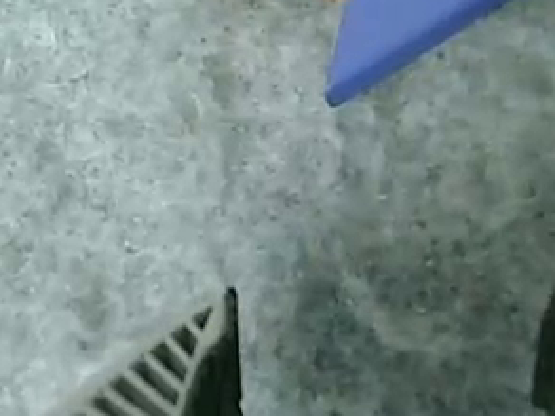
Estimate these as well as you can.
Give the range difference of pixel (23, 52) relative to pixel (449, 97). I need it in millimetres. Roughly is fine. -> 24
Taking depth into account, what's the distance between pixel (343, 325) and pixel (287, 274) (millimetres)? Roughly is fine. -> 12
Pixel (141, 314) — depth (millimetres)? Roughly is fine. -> 145
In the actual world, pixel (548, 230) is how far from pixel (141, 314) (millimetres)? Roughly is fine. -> 67
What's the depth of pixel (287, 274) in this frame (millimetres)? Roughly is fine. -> 138
